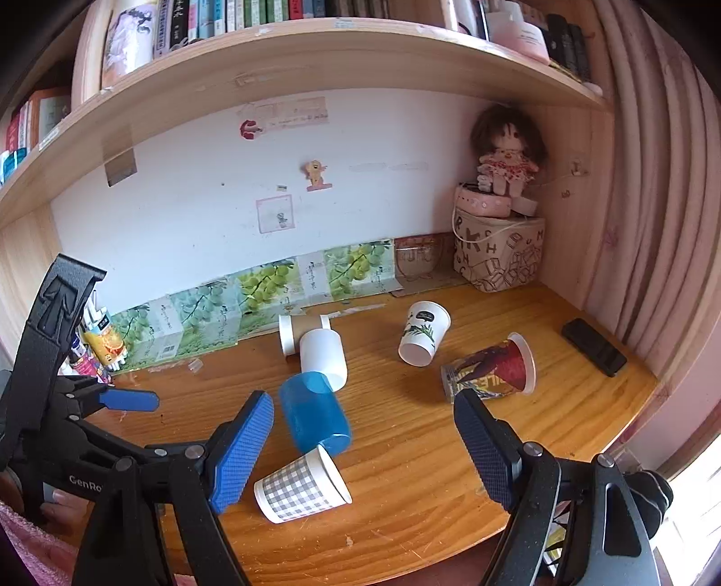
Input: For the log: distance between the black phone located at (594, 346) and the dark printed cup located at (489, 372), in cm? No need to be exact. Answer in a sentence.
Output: The straight-line distance between the black phone located at (594, 346) and the dark printed cup located at (489, 372) is 28 centimetres.
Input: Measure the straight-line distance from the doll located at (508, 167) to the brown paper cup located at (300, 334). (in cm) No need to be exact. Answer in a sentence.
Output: The distance of the doll located at (508, 167) from the brown paper cup located at (300, 334) is about 53 centimetres.
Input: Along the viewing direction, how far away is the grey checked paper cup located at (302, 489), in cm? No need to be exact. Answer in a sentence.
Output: The grey checked paper cup located at (302, 489) appears at a camera distance of 22 centimetres.
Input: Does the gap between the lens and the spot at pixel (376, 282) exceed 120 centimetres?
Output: No.
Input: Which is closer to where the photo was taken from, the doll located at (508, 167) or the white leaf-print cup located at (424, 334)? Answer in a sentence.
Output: Between the doll located at (508, 167) and the white leaf-print cup located at (424, 334), the one more in the foreground is the white leaf-print cup.
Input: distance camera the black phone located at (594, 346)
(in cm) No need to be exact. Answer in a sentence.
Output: The camera is separated from the black phone located at (594, 346) by 39 centimetres.
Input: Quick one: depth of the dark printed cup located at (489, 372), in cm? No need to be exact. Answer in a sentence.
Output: The picture puts the dark printed cup located at (489, 372) at a depth of 32 centimetres.
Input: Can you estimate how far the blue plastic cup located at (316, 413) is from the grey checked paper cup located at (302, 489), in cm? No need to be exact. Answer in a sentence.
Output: The estimated distance from the blue plastic cup located at (316, 413) to the grey checked paper cup located at (302, 489) is 10 centimetres.
